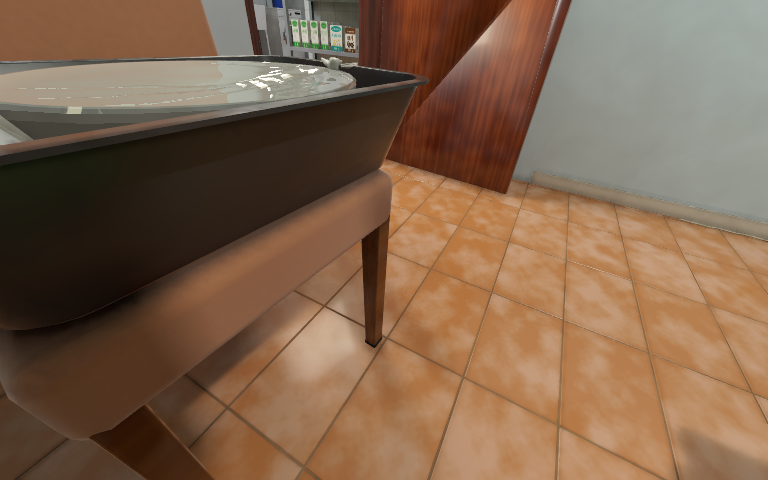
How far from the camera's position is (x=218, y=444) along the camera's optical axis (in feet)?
1.77

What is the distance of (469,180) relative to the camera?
4.983 ft

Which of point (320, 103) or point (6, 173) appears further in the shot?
point (320, 103)

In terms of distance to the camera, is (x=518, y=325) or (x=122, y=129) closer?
(x=122, y=129)

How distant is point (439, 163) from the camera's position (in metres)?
1.57

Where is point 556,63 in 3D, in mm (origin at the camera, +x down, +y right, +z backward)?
(-797, 779, -1299)

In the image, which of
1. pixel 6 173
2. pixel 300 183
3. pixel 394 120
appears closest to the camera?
pixel 6 173

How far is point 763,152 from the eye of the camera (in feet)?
3.71

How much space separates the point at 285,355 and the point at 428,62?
1375 millimetres

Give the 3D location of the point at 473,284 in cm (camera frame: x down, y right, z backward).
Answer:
(14.3, 28.7, -92.4)

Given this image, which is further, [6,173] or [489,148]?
[489,148]

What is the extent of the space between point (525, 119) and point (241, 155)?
52.13 inches

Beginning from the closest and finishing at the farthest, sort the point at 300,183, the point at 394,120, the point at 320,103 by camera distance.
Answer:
the point at 320,103
the point at 300,183
the point at 394,120

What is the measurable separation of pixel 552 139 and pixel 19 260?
1.75m

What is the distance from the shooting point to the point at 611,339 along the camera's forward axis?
781 millimetres

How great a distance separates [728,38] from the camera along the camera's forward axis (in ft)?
3.40

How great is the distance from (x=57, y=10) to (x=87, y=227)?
0.48 metres

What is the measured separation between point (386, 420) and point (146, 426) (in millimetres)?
441

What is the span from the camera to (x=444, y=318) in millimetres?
807

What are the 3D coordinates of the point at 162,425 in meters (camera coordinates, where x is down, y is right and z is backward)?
(0.179, -0.214, -0.278)

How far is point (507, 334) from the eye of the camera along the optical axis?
2.544ft

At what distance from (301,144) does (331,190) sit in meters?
0.10

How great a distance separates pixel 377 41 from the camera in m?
1.48
